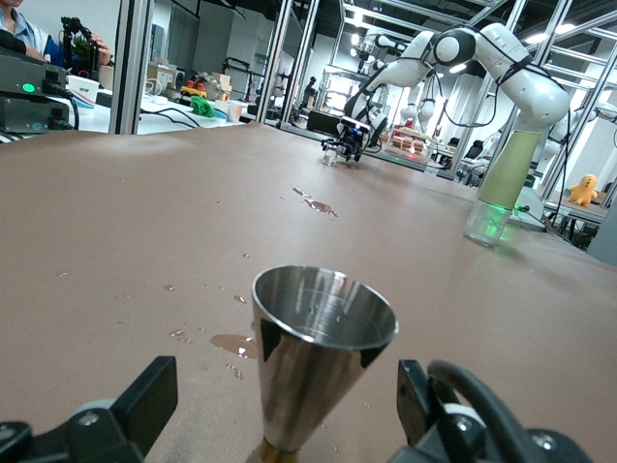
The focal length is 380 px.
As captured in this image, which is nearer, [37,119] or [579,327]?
[579,327]

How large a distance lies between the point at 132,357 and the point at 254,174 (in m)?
0.609

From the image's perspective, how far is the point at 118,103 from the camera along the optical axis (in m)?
0.729

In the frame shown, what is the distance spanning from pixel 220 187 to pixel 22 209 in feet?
0.996

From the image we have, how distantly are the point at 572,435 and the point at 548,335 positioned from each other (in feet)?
0.591

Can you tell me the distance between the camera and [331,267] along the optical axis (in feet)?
1.478

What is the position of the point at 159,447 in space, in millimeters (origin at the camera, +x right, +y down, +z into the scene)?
(-74, 107, 184)

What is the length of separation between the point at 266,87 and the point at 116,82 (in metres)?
1.182

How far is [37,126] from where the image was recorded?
2.224 ft

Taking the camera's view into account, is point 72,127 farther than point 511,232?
No

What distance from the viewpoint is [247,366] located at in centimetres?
25.4

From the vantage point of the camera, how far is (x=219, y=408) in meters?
0.215

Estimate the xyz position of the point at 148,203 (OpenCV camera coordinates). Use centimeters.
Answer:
(-20.6, -3.5, 48.3)

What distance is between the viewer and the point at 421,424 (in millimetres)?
116

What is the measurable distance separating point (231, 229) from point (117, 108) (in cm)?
44.3

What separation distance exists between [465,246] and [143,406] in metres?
0.699

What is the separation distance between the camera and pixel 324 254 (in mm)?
486

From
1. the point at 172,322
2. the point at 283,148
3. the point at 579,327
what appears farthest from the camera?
the point at 283,148

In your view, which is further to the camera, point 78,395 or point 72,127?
point 72,127

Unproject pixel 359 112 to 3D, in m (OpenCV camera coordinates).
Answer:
(0.175, -0.405, 1.283)

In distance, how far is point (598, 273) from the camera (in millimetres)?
813

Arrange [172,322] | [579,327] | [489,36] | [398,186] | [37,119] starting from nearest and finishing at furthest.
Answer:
[172,322] → [579,327] → [37,119] → [489,36] → [398,186]

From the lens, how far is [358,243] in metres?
0.566
